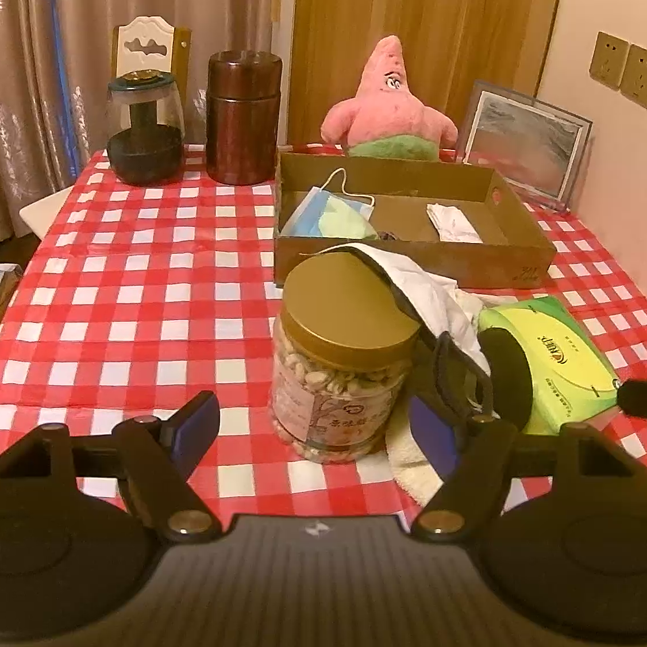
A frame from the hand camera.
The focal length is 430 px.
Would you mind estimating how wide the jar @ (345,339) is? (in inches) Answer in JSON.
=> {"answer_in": 4}
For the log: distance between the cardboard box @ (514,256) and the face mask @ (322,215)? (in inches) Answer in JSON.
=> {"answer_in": 10}
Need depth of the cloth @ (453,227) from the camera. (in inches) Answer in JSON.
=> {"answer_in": 22}
